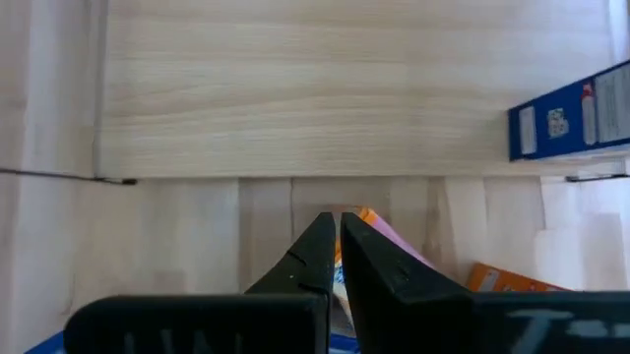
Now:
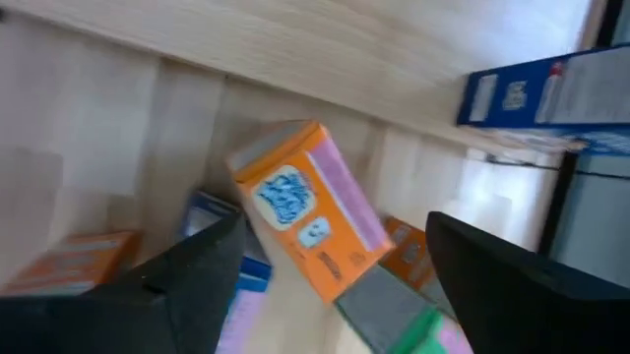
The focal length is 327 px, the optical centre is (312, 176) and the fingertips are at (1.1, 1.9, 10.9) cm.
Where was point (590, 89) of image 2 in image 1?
[624, 104]
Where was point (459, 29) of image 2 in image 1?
[479, 75]
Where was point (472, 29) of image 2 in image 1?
[495, 70]
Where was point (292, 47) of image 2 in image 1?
[338, 141]
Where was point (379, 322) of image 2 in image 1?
out of view
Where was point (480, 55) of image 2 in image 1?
[513, 89]
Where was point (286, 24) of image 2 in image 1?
[328, 124]
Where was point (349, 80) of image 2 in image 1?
[394, 152]
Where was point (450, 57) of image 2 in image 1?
[482, 102]
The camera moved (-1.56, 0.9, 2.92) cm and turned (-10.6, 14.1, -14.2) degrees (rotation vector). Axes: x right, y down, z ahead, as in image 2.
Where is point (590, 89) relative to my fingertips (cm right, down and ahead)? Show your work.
In image 1: (624, 104)
Lens distortion: small
With the camera's turn undone = (624, 104) rotated by (10.6, -14.1, 14.2) degrees = (518, 117)
Parallax in x = 518 - 590 = -72 px
Pixels from centre = 518 - 312 = 206 px
Depth = (focal length * move right - pixels from centre * move ahead) / parallax = (327 * (-1.56) - 206 * 2.92) / (-72) = (-510.12 - 601.52) / (-72) = -1111.64 / (-72) = 15.4 cm
Right of the camera ≈ 13.3 cm
Down from the camera ≈ -4.1 cm
Offset = (right, down, depth) - fingertips = (13.3, -4.1, 15.4) - (1.1, 1.9, 10.9) = (12.2, -6.0, 4.5) cm
Between the fingers? no
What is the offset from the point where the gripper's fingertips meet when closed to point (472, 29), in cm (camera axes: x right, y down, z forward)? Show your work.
In image 1: (495, 70)
Lens distortion: small
With the camera's turn undone = (495, 70) rotated by (10.6, -14.1, 14.2) degrees = (435, 53)
Parallax in x = 435 - 472 = -37 px
Pixels from centre = 435 - 312 = 123 px
Depth = (focal length * move right - pixels from centre * move ahead) / parallax = (327 * (-1.56) - 123 * 2.92) / (-37) = (-510.12 - 359.16) / (-37) = -869.28 / (-37) = 23.5 cm
Right of the camera ≈ 11.7 cm
Down from the camera ≈ -10.7 cm
Offset = (right, down, depth) - fingertips = (11.7, -10.7, 23.5) - (1.1, 1.9, 10.9) = (10.6, -12.6, 12.6) cm
Between the fingers? no
